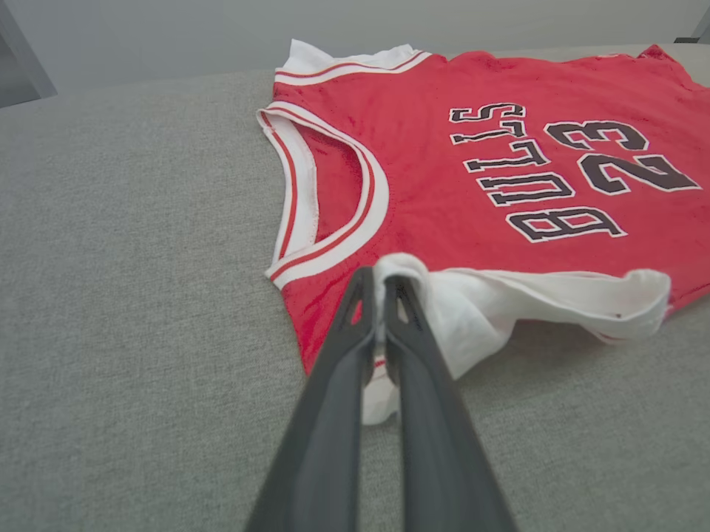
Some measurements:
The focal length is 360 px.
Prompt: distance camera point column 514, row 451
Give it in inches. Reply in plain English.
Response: It's 6.2 inches away.

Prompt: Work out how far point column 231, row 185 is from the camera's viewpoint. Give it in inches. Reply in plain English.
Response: Depth: 9.6 inches.

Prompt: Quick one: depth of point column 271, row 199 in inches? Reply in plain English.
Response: It's about 9.3 inches away.

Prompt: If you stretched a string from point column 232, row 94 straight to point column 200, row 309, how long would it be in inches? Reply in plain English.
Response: Around 9.0 inches.

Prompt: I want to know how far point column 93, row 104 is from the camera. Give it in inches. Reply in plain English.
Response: Approximately 12.8 inches.

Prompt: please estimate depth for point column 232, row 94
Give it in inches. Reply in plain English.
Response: It's about 12.9 inches away.

